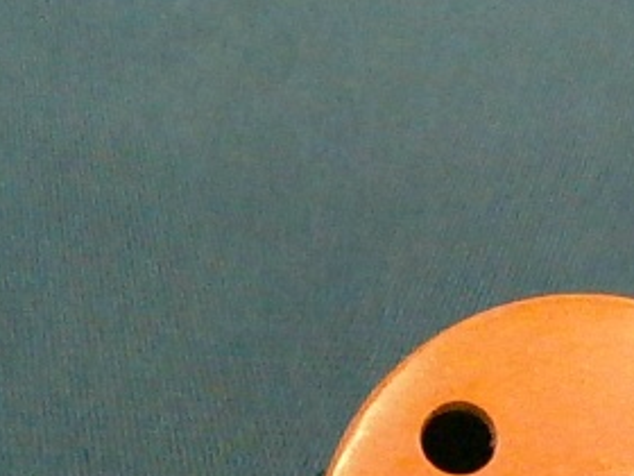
which of point x=232, y=12 and point x=207, y=415 does the camera see from farther away

point x=232, y=12

What's the depth of point x=28, y=37 in this frame?

300 mm

the depth at point x=284, y=375?

210 mm

is point x=216, y=80 closer than 600 mm to the camera
Reply YES or NO.

YES

Determine the distance from point x=28, y=37 to point x=268, y=277.

127 mm

What's the distance from my viewpoint to point x=243, y=252?

236 mm

Estimate the distance between the camera and point x=268, y=277.

230 mm

